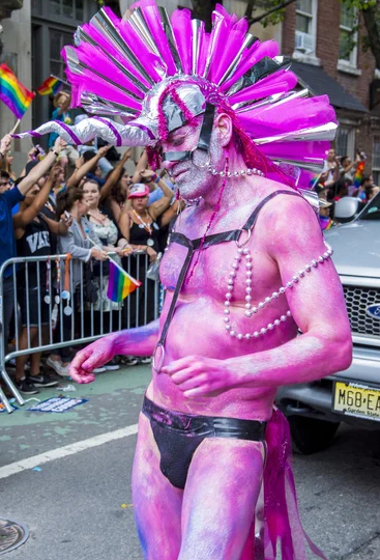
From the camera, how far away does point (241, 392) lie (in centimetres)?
217

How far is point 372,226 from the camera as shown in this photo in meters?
5.30

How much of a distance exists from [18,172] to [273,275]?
10284 mm

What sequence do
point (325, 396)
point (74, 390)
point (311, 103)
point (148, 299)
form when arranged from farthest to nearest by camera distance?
point (148, 299)
point (74, 390)
point (325, 396)
point (311, 103)

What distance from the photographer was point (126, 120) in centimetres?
250

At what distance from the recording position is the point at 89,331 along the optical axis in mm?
7936

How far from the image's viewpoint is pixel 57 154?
22.4ft

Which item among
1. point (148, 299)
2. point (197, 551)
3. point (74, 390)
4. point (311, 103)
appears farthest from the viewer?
point (148, 299)

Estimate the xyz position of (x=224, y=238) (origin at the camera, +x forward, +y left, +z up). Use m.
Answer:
(2.19, -0.10, 0.12)

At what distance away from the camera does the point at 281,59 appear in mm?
2564

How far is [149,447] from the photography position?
2306 millimetres

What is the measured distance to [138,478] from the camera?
2312 millimetres

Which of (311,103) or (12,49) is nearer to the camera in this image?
(311,103)

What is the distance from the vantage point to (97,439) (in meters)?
5.53

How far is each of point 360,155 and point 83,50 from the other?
13.4 m

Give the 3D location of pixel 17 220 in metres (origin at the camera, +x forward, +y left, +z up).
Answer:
(6.92, 1.58, 0.54)

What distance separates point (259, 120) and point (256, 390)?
83 centimetres

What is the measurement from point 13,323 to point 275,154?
510 cm

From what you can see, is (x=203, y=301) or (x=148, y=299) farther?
(x=148, y=299)

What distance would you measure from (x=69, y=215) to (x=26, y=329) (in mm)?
1237

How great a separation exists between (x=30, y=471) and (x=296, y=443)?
178cm

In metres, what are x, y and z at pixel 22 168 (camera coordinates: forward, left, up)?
(11.90, 2.63, 1.75)

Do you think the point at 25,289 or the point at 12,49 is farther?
the point at 12,49
